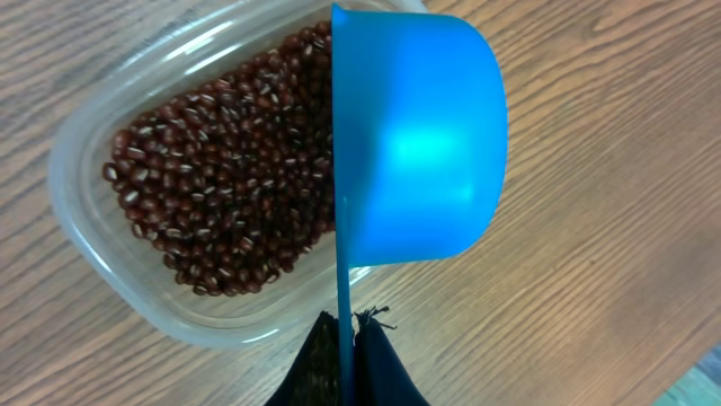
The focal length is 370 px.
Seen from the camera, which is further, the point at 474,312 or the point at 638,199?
the point at 638,199

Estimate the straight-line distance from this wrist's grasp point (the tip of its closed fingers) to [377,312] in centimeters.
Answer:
17.3

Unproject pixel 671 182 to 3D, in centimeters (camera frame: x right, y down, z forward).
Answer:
(29.7, -1.8, 34.1)

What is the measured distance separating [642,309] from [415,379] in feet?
0.86

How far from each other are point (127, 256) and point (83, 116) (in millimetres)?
74

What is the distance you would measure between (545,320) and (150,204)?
32.6cm

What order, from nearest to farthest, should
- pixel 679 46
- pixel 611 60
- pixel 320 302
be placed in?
pixel 320 302, pixel 611 60, pixel 679 46

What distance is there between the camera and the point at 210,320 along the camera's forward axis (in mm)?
221

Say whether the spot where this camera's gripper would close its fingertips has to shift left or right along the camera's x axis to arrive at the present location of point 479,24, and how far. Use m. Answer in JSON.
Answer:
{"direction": "right", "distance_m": 0.080}

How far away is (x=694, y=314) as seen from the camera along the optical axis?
0.41m

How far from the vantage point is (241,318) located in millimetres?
227

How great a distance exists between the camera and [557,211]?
0.30 meters

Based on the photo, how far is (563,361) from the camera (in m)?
0.35

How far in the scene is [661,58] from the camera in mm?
300

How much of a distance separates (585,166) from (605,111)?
1.82 inches

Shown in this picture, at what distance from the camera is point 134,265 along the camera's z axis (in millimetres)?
199

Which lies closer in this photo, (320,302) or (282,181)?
(282,181)

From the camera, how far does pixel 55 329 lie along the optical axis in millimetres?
193

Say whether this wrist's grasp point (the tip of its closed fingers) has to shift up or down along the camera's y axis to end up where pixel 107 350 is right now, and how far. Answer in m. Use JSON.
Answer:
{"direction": "down", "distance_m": 0.049}

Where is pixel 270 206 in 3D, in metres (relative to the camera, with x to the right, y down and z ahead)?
(-0.043, 0.003, 0.181)

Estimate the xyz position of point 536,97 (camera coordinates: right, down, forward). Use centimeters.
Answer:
(13.1, -7.6, 26.6)

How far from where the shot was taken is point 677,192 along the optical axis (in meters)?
0.35

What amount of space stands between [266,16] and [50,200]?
5.63 inches

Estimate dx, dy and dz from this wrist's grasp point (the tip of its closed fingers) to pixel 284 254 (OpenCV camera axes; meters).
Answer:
(-0.035, -0.009, 0.084)

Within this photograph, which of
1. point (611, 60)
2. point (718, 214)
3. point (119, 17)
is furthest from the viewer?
point (718, 214)

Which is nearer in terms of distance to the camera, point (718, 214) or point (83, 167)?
point (83, 167)

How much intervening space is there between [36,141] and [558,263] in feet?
1.20
